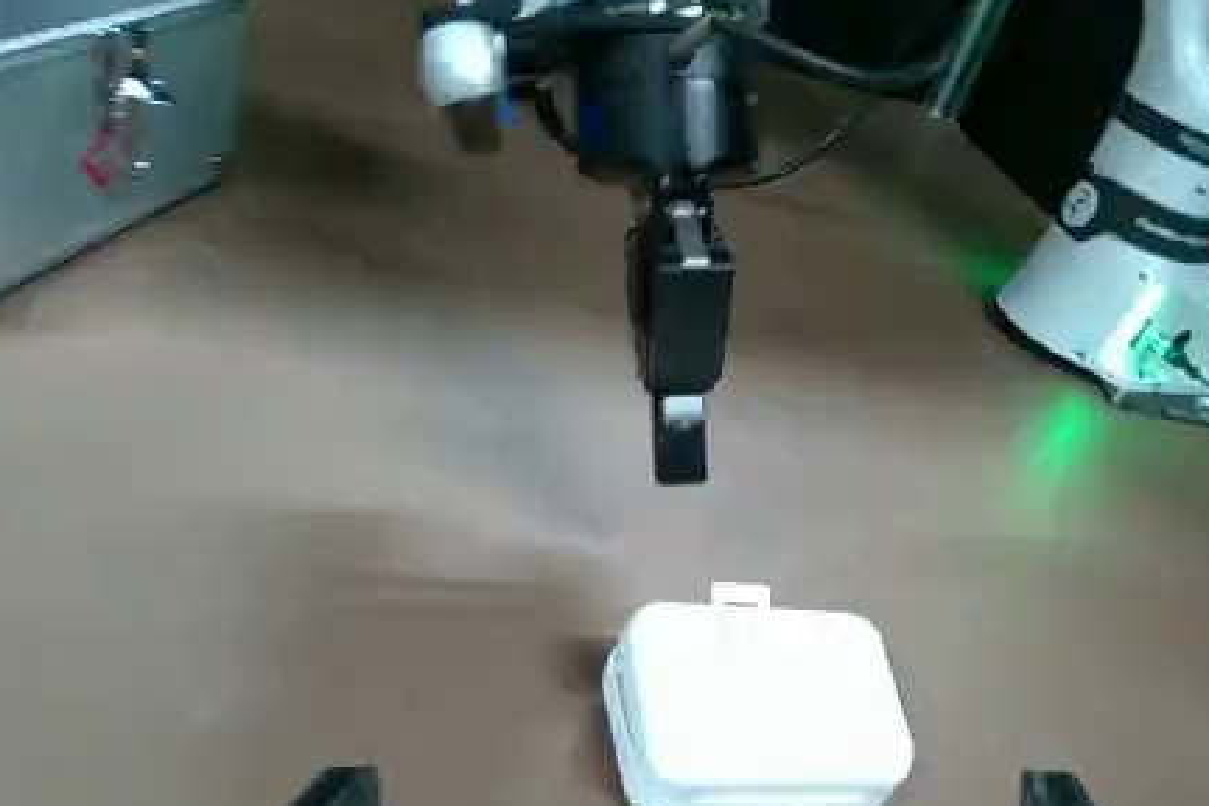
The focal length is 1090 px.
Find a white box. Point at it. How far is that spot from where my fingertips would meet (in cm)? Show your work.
Where the fingertips would meet: pixel (705, 787), depth: about 15.6 cm
White box: pixel (754, 712), depth: about 39.2 cm
Forward = object depth - fingertip depth = 39.2 - 15.6 = 23.6 cm
Right of the fingertips: about 0.5 cm
Down from the fingertips: about 4.9 cm
Distance = sqrt(forward^2 + right^2 + down^2) = sqrt(23.6^2 + 0.5^2 + 4.9^2) = 24.1 cm
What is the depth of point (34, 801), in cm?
31.6
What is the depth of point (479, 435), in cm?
53.8
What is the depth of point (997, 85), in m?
1.44
